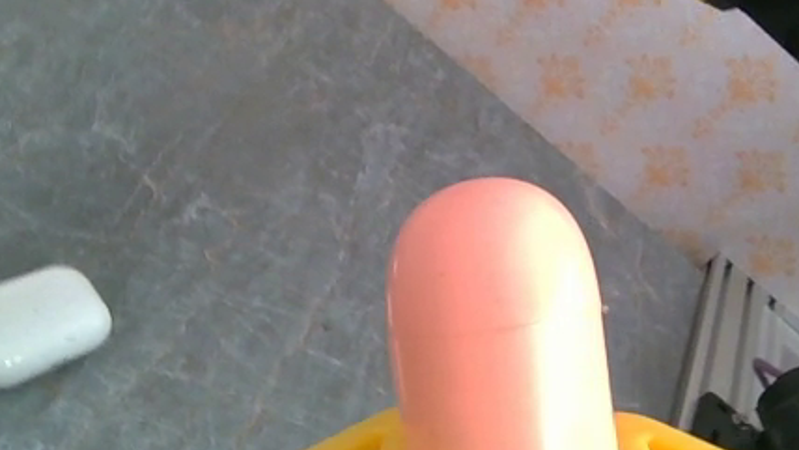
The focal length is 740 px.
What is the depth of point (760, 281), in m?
0.768
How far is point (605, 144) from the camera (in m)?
0.765
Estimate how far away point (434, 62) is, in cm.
69.9
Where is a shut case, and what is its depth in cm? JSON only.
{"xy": [501, 370], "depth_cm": 6.3}
